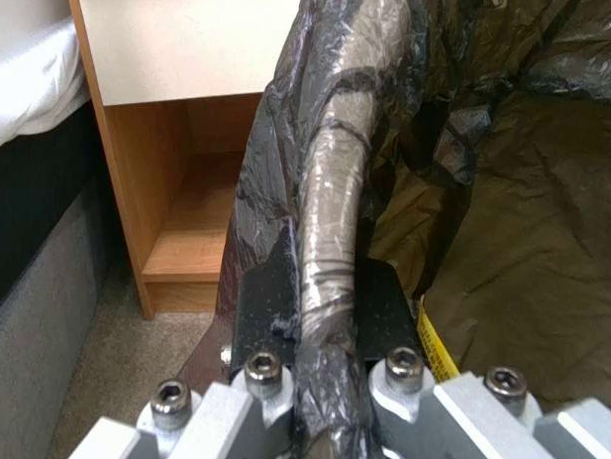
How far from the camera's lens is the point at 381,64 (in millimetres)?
135

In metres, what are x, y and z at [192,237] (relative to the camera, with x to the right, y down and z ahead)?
(-0.184, 0.010, 0.769)

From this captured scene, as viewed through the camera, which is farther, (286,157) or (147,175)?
(147,175)

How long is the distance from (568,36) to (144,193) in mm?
643

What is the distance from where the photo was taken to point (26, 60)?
19.97 inches

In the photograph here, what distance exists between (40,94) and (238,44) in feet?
0.75

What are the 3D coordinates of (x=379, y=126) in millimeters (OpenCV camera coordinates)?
(21, -22, 139)

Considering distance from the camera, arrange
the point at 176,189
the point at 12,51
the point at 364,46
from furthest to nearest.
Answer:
the point at 176,189 → the point at 12,51 → the point at 364,46

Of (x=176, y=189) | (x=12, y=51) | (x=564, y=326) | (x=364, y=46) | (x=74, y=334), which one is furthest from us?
(x=176, y=189)

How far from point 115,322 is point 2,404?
259mm

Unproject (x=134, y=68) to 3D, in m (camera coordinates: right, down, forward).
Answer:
(-0.215, -0.150, 0.585)

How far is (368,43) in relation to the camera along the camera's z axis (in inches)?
5.31

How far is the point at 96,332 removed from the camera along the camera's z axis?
2.403 ft

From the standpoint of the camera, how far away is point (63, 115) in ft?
1.87

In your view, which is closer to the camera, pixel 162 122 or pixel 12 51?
pixel 12 51

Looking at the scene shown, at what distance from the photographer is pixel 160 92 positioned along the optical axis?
59.6 cm

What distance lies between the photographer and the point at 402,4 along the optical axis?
0.14 meters

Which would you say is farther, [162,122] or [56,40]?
[162,122]

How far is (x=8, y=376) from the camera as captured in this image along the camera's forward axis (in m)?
0.50

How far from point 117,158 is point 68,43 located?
12.7cm

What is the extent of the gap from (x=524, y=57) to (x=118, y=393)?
62.2 centimetres

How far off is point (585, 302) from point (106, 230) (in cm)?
72.3

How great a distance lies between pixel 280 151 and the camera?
6.33 inches
